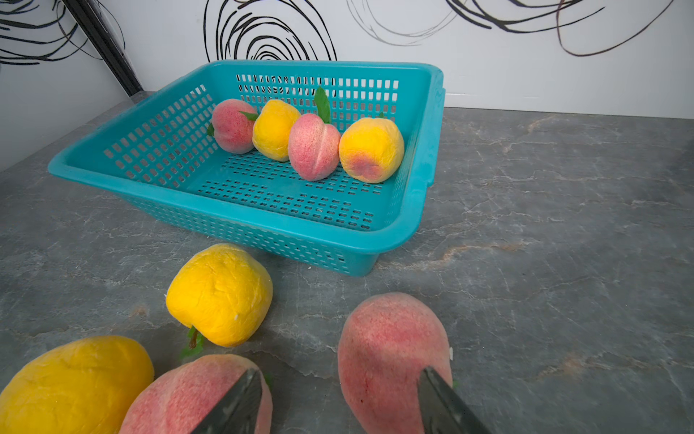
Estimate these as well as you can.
**Question:** relative to the pink peach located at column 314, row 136, is the teal basket located at column 184, row 175 left or right in the picture?
**Answer:** left

**Question:** Is the pink peach more than 10cm wide from edge to edge?
**Answer:** no

